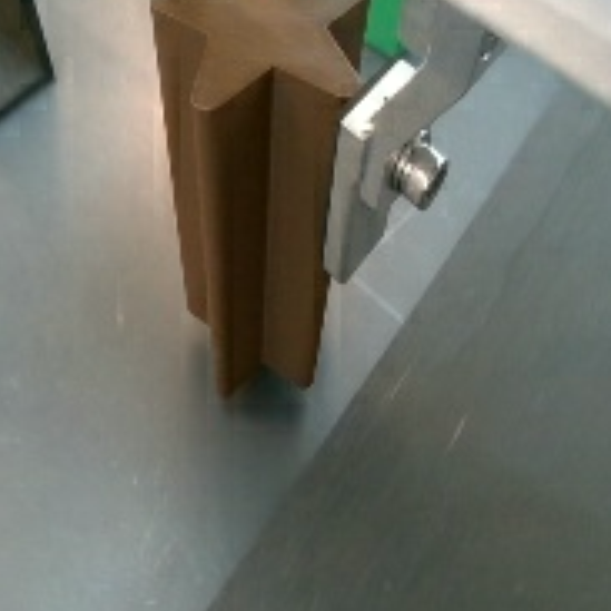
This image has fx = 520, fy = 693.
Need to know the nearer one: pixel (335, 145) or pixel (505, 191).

Pixel (335, 145) is closer to the camera.

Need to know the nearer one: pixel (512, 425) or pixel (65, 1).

Pixel (512, 425) is closer to the camera.

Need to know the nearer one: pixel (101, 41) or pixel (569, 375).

Pixel (569, 375) is closer to the camera.

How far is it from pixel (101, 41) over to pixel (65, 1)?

4.3 cm or so.

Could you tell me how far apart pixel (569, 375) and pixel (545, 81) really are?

About 19.5 cm apart.

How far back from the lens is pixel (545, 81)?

Approximately 29.1 cm.

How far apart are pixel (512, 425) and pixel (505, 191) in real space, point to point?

roughly 11.6 cm

